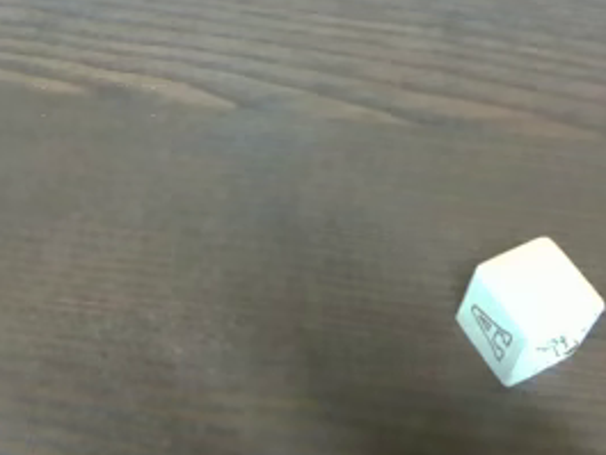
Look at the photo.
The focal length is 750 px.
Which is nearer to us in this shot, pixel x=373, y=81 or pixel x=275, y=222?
pixel x=275, y=222
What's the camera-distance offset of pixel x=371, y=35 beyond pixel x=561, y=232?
6.8 cm
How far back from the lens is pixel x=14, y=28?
33.3 cm
